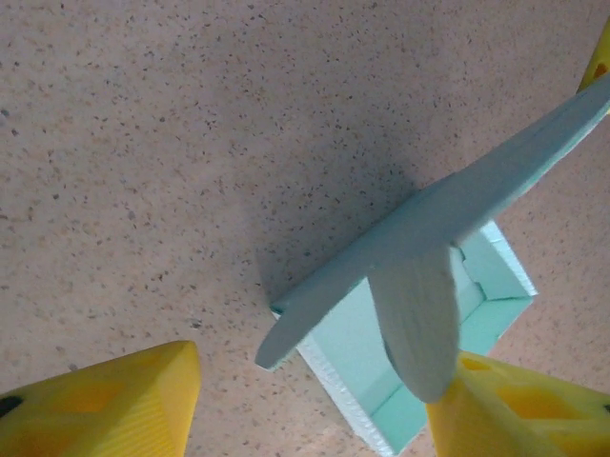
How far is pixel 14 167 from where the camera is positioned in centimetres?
19.6

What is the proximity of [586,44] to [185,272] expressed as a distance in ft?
1.60

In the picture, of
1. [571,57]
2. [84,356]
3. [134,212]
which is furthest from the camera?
[571,57]

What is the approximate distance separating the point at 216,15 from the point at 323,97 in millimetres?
92

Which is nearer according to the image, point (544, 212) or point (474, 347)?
point (474, 347)

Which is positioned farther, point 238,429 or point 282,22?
point 282,22

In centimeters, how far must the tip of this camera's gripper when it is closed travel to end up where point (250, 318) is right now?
14.0

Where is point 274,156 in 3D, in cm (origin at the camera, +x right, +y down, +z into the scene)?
(-2.1, -4.8, 25.1)

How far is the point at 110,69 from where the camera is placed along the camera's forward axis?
0.22 metres

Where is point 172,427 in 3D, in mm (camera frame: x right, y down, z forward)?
(-28, 42, 78)

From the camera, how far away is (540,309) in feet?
1.04

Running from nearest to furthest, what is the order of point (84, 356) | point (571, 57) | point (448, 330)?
point (448, 330)
point (84, 356)
point (571, 57)

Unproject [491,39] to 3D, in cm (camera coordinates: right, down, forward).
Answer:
(18.0, -18.2, 35.4)

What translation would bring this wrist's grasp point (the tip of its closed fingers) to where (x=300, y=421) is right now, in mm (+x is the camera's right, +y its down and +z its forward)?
(-4, 85, 135)

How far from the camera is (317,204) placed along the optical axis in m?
0.26

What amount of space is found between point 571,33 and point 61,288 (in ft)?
1.74

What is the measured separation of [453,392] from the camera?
74 mm

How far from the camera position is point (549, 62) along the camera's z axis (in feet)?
1.25

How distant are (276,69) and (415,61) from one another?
0.13 m

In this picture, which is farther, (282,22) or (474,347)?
(282,22)

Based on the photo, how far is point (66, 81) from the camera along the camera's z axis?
0.696ft

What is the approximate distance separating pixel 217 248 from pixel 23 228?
10.1 centimetres

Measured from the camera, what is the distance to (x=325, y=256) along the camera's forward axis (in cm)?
25.2

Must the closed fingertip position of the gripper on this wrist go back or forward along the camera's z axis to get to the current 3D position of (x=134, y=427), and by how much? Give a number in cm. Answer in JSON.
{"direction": "back", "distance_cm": 3.1}

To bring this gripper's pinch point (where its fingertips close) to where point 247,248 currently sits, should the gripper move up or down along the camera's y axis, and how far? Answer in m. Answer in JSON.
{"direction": "up", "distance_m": 0.021}

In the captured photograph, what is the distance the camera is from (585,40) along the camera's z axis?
0.41 meters

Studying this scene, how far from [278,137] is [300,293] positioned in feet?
0.35
